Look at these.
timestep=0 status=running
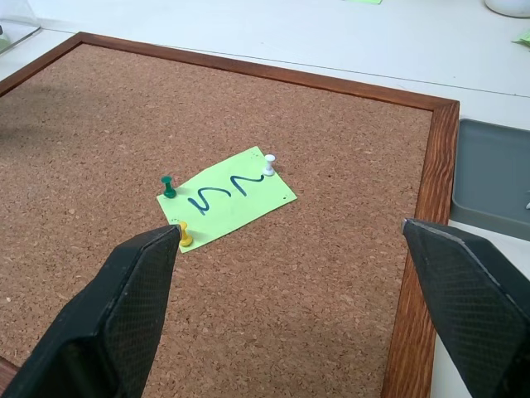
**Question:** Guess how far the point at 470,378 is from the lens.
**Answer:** 7.0 cm

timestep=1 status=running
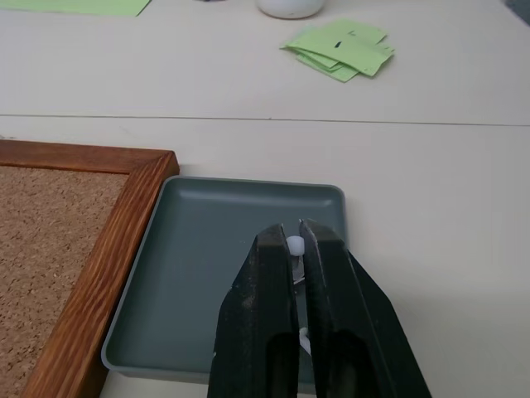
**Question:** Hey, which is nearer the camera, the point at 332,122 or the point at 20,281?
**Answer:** the point at 20,281

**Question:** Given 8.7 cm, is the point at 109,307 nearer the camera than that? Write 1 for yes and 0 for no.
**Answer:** 0

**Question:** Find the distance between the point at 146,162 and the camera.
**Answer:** 18.2 cm

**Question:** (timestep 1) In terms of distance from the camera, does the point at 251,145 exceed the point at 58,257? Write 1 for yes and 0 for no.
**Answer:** 1

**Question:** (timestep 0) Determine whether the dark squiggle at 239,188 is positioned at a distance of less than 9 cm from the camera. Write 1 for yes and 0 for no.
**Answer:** 0

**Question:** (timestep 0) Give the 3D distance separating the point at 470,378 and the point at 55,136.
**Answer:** 29.2 cm

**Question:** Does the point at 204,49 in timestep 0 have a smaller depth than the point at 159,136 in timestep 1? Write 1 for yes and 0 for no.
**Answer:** 0

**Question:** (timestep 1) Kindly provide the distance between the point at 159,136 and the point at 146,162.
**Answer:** 4.1 cm

